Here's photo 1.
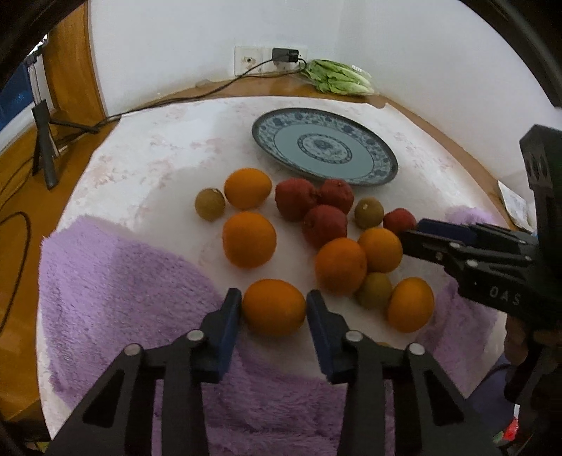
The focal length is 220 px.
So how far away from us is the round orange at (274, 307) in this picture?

10.1 centimeters

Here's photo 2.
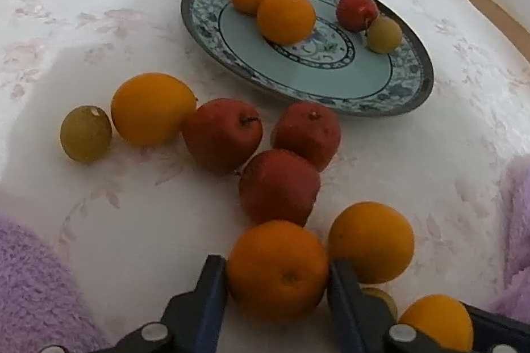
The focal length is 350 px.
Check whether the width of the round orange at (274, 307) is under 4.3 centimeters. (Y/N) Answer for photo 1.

Y

